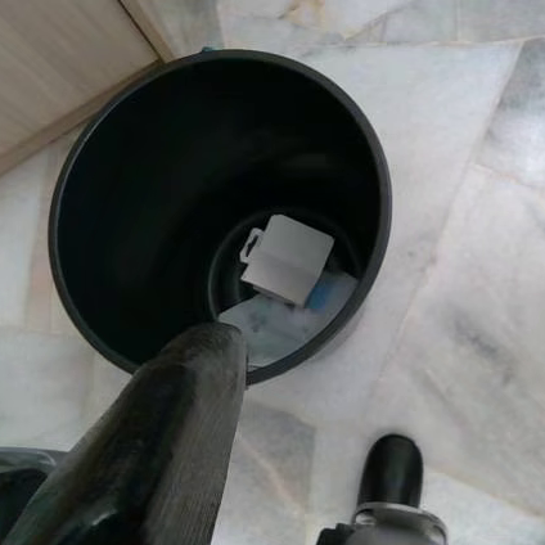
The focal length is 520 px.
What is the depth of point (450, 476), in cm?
62.8
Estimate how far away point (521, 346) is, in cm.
64.2
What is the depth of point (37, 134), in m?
0.732
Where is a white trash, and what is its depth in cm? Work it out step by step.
Pixel: (283, 261)
Edges: (248, 242), (320, 275)
Size in pixels = sqrt((320 - 248)^2 + (275 - 242)^2) = 79 px
Physical size: about 10.3 cm
Depth = focal length * physical size / size in pixels = 520 * 10.3 / 79 = 67.8 cm
